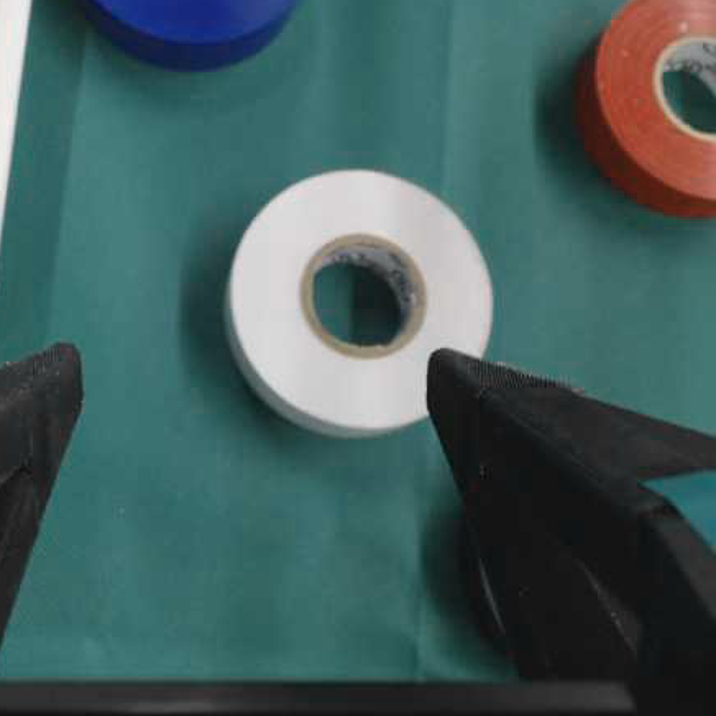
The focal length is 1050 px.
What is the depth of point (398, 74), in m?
0.332
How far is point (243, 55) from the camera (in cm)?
32.1
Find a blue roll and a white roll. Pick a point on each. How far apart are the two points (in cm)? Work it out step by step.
Blue roll: pixel (179, 22), depth ~ 30.7 cm
White roll: pixel (365, 219), depth ~ 30.0 cm
Difference across the image ~ 7.9 cm
Depth difference = 30.7 - 30.0 = 0.7 cm
Total distance = sqrt(difference across the image**2 + depth difference**2) = sqrt(7.9**2 + 0.7**2) = 7.9 cm
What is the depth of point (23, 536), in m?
0.143
